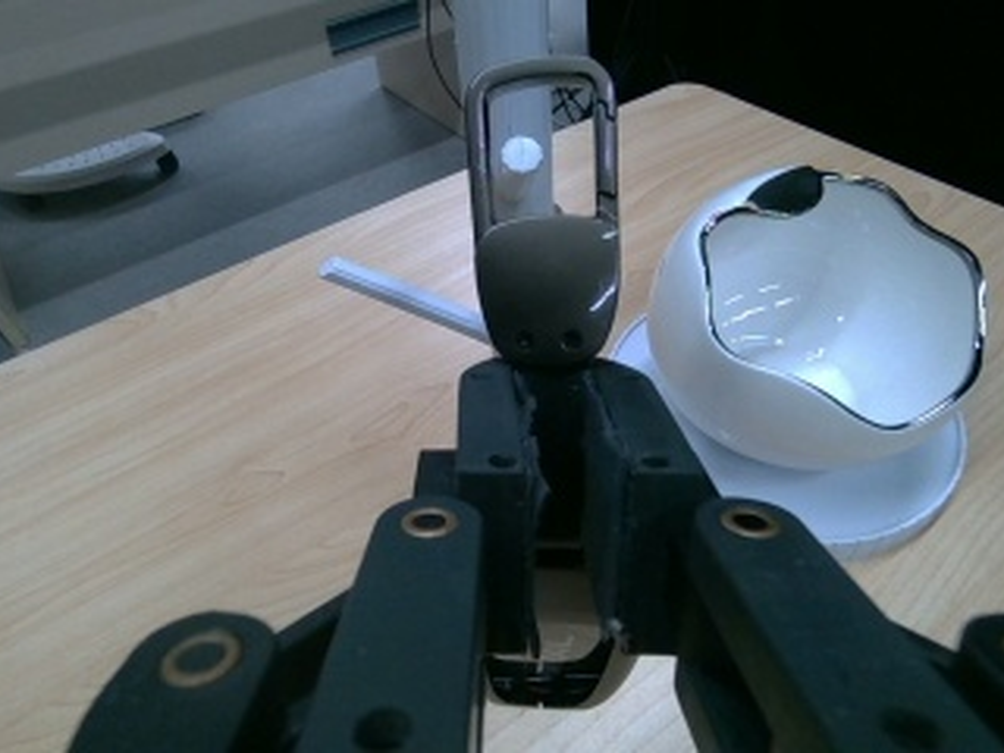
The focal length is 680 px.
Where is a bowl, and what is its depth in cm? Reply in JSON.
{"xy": [814, 315], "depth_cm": 33.2}
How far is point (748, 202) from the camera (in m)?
0.271
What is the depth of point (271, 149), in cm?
174.5
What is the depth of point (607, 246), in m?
0.110
